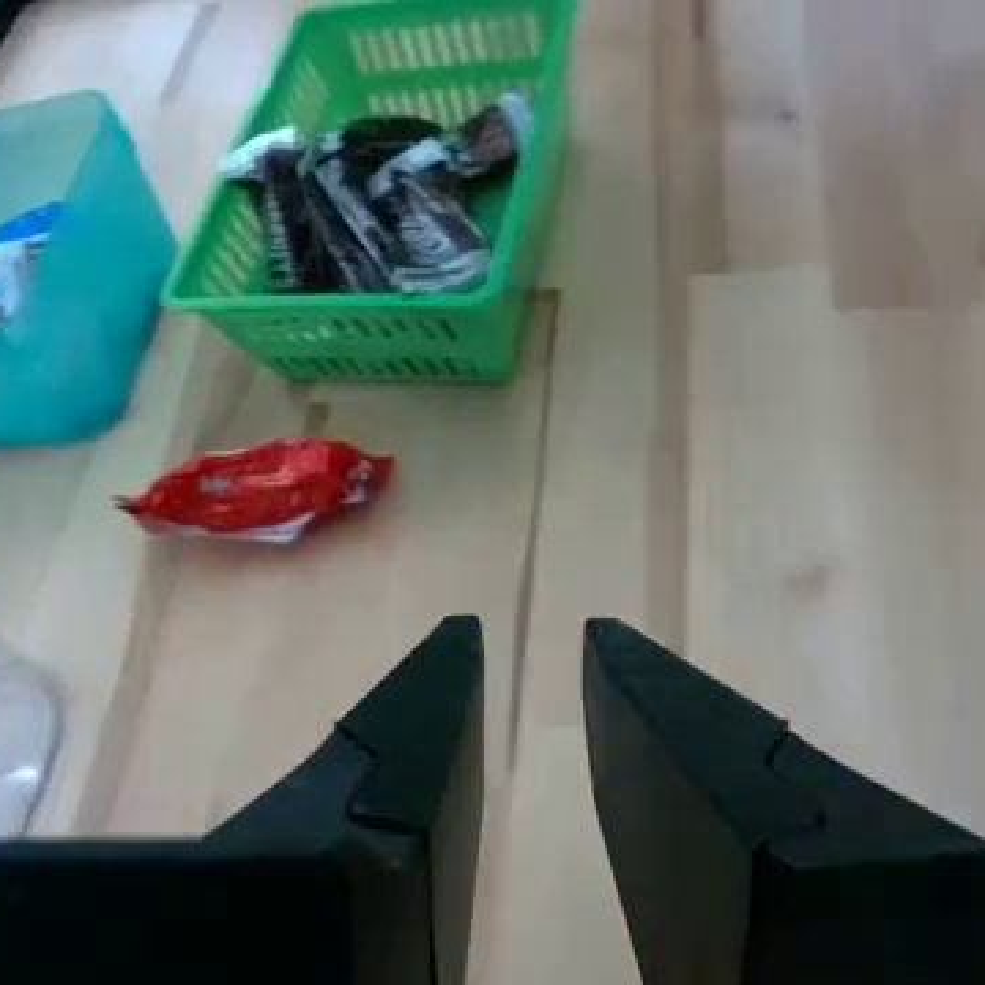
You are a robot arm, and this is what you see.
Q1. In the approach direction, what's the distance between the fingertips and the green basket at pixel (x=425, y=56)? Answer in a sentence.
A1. Moving straight along its axis, the tool tip reaches the level of the green basket at pixel (x=425, y=56) after 28 centimetres.

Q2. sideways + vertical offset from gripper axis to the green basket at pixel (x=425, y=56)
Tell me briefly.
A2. The gripper should go 2 centimetres left and 10 centimetres up.

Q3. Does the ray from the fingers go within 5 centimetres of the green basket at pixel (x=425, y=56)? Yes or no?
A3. No.

